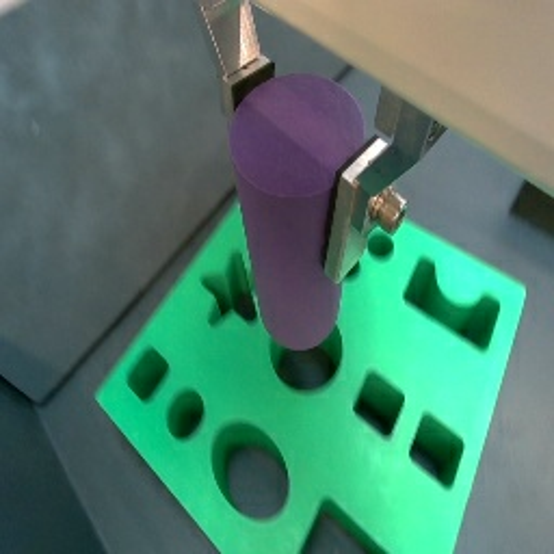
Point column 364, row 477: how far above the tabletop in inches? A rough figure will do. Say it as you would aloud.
two inches
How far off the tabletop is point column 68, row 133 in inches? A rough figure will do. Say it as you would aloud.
four inches
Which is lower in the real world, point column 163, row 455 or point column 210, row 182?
point column 210, row 182
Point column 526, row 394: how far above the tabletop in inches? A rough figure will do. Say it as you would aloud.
zero inches
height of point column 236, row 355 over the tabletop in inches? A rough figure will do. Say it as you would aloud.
two inches
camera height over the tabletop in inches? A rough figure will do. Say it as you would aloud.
eleven inches
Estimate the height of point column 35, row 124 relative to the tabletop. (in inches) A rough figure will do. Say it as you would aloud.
four inches
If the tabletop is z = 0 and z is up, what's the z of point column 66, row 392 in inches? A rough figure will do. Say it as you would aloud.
zero inches
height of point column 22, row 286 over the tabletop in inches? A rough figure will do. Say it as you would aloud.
two inches
